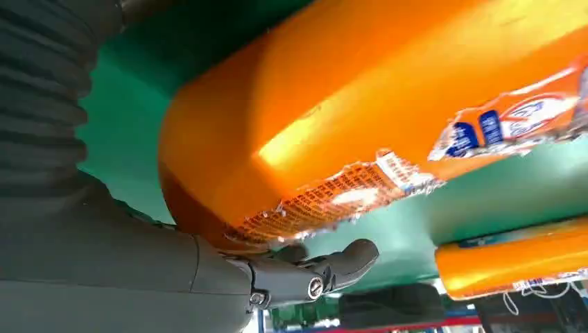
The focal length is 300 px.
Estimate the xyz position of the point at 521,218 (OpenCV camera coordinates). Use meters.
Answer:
(0.181, 0.039, 0.236)

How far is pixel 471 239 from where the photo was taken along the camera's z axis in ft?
0.892

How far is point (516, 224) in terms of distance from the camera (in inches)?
9.79

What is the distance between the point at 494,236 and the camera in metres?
0.260

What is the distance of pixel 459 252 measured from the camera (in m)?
0.268

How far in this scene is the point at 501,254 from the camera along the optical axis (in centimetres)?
25.0

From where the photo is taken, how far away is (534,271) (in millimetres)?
239

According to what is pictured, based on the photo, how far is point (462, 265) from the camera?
0.860ft

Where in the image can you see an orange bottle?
(346, 89)

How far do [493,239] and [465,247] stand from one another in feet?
0.076

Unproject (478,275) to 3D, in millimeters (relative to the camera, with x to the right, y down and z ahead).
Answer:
(158, 92, 256)

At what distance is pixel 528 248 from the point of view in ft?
0.792
